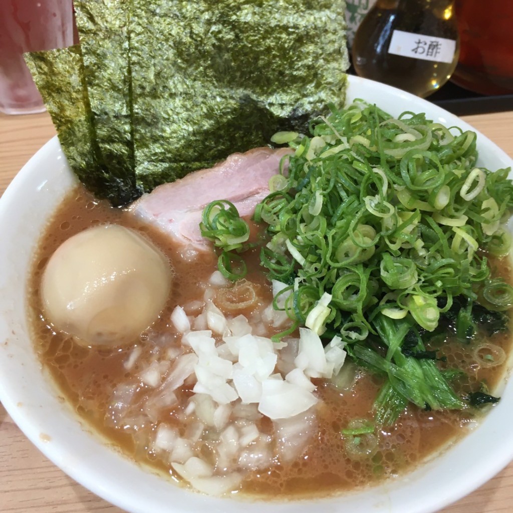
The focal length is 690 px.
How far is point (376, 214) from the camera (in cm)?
23.7
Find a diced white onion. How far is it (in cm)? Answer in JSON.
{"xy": [284, 399], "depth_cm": 22.8}
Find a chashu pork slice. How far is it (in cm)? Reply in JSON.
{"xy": [207, 189], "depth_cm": 28.9}
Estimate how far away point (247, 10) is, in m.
0.277
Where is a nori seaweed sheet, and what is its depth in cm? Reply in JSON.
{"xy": [75, 121], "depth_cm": 27.8}
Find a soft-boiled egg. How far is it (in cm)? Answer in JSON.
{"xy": [105, 285], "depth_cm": 24.6}
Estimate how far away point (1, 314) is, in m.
0.239
